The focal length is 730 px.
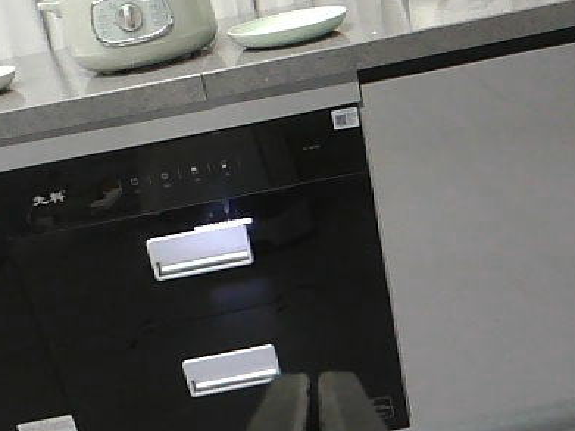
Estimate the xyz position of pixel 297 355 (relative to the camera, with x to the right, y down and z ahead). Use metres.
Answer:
(0.018, 0.250, 1.290)

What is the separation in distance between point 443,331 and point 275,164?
428 millimetres

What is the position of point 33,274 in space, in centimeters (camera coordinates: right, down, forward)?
(-41.4, 9.7, 121.1)

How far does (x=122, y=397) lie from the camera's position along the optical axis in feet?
4.30

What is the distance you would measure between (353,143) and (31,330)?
62.4 centimetres

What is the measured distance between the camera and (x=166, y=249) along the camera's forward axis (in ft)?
3.95

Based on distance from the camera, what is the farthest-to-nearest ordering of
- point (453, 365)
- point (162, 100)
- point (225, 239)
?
point (453, 365) > point (225, 239) > point (162, 100)

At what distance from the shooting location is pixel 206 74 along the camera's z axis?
1087 mm

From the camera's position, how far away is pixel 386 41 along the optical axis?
3.528 ft

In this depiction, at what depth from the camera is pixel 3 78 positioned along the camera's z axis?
1.25 meters

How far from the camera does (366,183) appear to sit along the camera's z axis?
3.843 feet

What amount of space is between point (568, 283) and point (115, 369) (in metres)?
0.80

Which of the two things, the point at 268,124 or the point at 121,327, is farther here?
the point at 121,327

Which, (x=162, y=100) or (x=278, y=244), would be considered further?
(x=278, y=244)

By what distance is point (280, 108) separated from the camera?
1.12 m

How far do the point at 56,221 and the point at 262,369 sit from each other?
0.43m

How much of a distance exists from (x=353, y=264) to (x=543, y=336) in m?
0.38

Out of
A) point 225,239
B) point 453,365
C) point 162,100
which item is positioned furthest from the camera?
point 453,365

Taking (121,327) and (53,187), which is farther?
(121,327)

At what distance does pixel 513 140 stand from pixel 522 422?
0.56 m

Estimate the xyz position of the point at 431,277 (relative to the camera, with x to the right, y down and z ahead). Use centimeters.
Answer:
(24.5, 10.6, 123.5)

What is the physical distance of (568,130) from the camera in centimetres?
113.8

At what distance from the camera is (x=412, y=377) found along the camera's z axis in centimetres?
131.5
